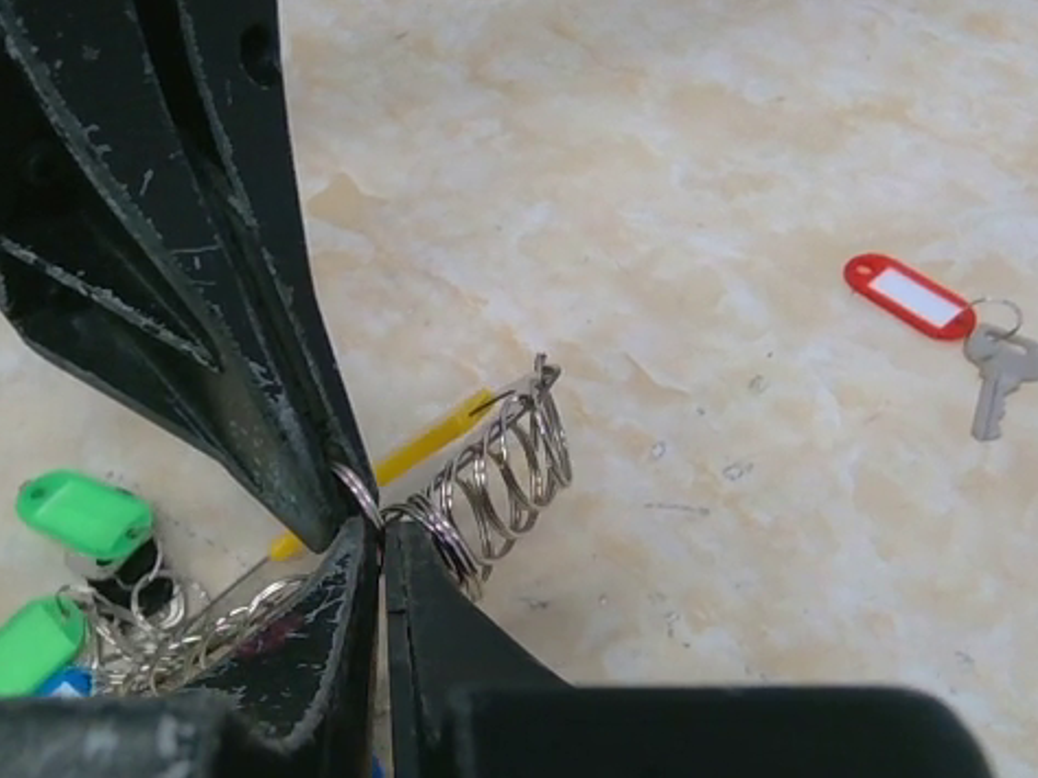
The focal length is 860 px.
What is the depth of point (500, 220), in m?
0.346
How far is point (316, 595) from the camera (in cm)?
10.6
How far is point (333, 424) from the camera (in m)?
0.147
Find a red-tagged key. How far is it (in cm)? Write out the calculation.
Position in the image: (881, 279)
Edges: (848, 261), (968, 330)
Size in pixels = √((968 - 848)² + (330 - 261)²) = 138 px
Actual size ≈ 4.8 cm
Distance from the camera = focal length × actual size / size in pixels = 860 × 4.8 / 138 = 29.9 cm
